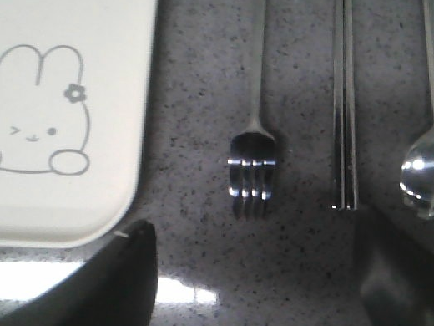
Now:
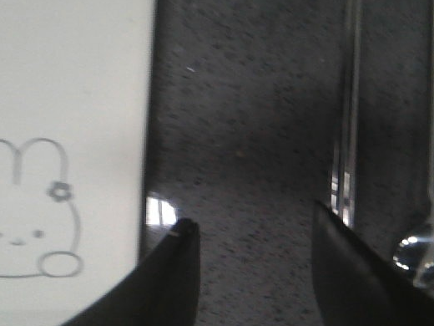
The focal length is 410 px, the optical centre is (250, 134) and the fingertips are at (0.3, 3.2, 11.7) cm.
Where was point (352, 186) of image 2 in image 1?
[351, 97]
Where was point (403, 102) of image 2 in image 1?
[398, 24]
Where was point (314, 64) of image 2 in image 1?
out of view
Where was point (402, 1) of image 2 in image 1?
out of view
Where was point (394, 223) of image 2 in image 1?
[399, 142]
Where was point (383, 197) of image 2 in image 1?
[386, 115]
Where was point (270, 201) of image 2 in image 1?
[272, 113]
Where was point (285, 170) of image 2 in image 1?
[285, 85]
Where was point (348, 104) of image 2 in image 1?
[342, 21]
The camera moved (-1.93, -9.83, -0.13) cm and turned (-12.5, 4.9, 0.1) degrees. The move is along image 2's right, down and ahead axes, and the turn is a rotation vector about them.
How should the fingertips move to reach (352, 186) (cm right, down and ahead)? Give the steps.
Same point in image 1: (351, 97)
Lens distortion: small
Without the rotation = (351, 97) rotated by (12.5, -4.9, -0.1) degrees = (318, 5)
Shift in y = 5 − 186 = -181 px
Pixels from centre = 5 − 134 = -129 px
Depth = (focal length × move down − pixels from centre × move ahead) ÷ shift = (410 × (-9.83) − (-129) × (-0.13)) ÷ (-181) = (-4030.3 − 16.77) ÷ (-181) = -4047.07 ÷ (-181) = 22.4 cm
Right of the camera = (x − centre x) × depth ÷ focal length = (352 − 250) × 22.4 ÷ 410 = 5.6 cm
Down from the camera = (y − centre y) × depth ÷ focal length = (186 − 134) × 22.4 ÷ 410 = 2.8 cm
Offset = (right, down, depth) − fingertips = (5.6, 2.8, 22.4) − (0.3, 3.2, 11.7) = (5.3, -0.4, 10.7) cm
Between the fingers? no
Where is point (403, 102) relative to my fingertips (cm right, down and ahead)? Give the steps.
Same point in image 1: (398, 24)
Lens distortion: small
Without the rotation = (398, 24) rotated by (12.5, -4.9, -0.1) degrees = (370, -75)
Shift in y = -75 − 102 = -177 px
Pixels from centre = -75 − 134 = -209 px
Depth = (focal length × move down − pixels from centre × move ahead) ÷ shift = (410 × (-9.83) − (-209) × (-0.13)) ÷ (-177) = (-4030.3 − 27.17) ÷ (-177) = -4057.47 ÷ (-177) = 22.9 cm
Right of the camera = (x − centre x) × depth ÷ focal length = (403 − 250) × 22.9 ÷ 410 = 8.5 cm
Down from the camera = (y − centre y) × depth ÷ focal length = (102 − 134) × 22.9 ÷ 410 = -1.8 cm
Offset = (right, down, depth) − fingertips = (8.5, -1.8, 22.9) − (0.3, 3.2, 11.7) = (8.2, -5.0, 11.2) cm
Between the fingers? no
